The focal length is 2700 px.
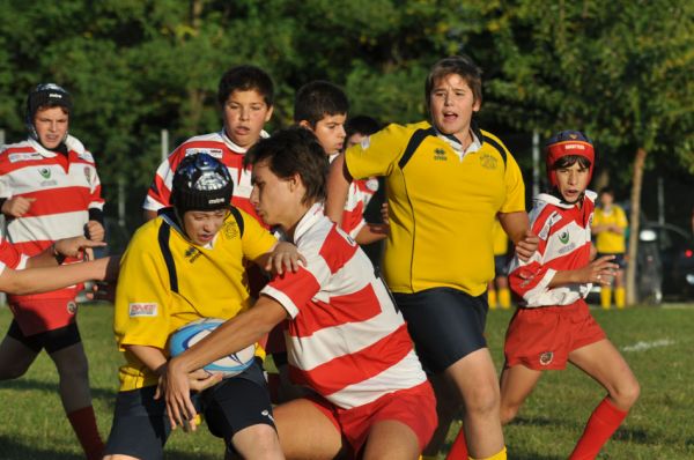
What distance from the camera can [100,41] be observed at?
53219 mm

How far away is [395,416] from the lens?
10.5 m

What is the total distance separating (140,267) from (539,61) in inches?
1294

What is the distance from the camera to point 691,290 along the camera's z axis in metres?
44.9

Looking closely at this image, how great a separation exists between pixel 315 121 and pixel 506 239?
26.3 m

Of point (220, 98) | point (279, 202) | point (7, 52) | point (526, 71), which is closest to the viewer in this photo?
point (279, 202)

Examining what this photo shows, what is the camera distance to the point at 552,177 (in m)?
15.6

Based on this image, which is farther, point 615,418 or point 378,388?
point 615,418

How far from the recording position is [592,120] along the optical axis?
4181cm

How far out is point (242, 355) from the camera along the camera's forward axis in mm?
10766

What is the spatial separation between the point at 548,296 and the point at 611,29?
27.4 metres

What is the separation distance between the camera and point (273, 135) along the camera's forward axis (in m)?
11.0

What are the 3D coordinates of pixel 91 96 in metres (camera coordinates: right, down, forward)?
(-4.78, -2.51, 50.69)

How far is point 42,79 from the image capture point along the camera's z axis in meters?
53.7

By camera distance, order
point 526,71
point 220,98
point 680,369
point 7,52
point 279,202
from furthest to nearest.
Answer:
point 7,52
point 526,71
point 680,369
point 220,98
point 279,202

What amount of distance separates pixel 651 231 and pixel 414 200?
32747 mm

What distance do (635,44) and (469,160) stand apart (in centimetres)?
2861

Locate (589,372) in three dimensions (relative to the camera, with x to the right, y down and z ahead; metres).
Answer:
(1.35, 0.79, 15.00)

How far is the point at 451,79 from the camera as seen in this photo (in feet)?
42.1

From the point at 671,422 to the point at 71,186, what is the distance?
4.75 metres

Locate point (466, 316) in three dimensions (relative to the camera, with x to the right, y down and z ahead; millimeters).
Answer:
(556, 400, 12547)

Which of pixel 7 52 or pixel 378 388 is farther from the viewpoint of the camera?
pixel 7 52

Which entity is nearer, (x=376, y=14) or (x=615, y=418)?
(x=615, y=418)
